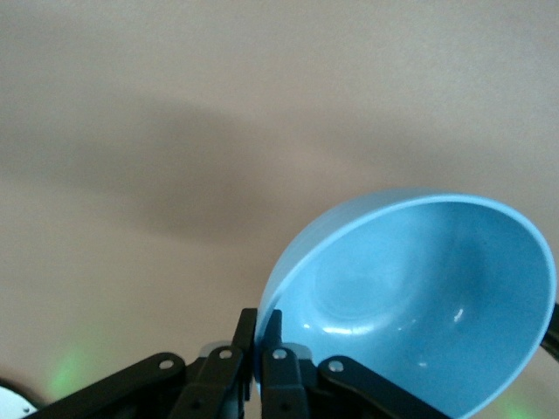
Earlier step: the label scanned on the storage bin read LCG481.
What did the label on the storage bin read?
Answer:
It read LCG481.
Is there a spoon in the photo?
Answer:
No, there is no spoon in view.
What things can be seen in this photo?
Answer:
A blue bowl and black gripper fingers are in view against a pale beige surface.
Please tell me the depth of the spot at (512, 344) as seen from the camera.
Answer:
around 16.0 centimeters
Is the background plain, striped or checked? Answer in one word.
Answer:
Plain
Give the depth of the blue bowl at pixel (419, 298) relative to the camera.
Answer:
around 18.9 centimeters
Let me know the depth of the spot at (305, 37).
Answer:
around 29.5 centimeters
